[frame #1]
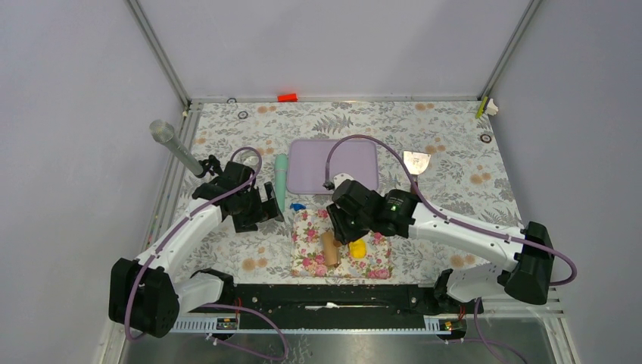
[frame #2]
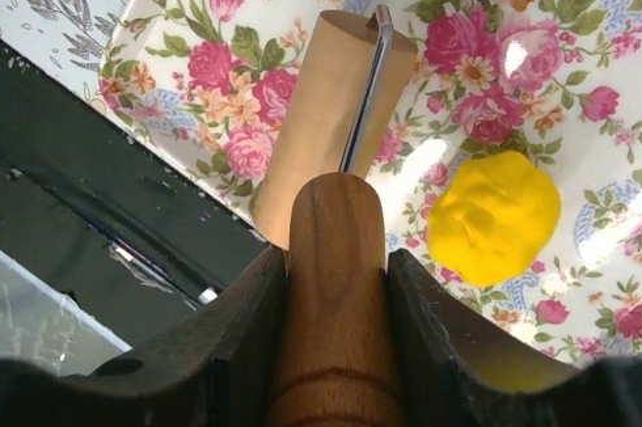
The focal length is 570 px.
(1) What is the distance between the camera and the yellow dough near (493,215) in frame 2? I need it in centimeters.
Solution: 22.6 centimeters.
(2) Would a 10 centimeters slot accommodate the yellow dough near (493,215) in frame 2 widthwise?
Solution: Yes.
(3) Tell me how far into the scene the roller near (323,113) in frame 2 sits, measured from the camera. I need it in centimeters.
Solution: 20.7 centimeters.
